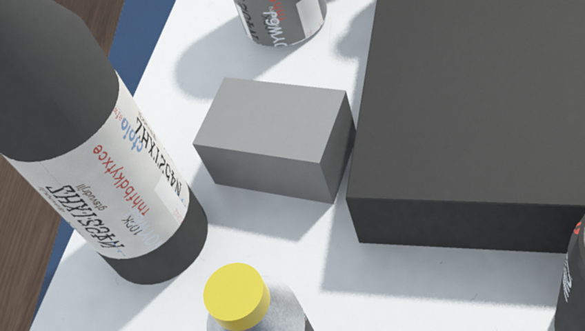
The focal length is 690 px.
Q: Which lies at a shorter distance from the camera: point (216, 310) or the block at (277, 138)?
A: point (216, 310)
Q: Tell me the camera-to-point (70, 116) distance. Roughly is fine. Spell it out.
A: thirty-four centimetres
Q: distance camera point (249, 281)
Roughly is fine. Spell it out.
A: thirty-three centimetres
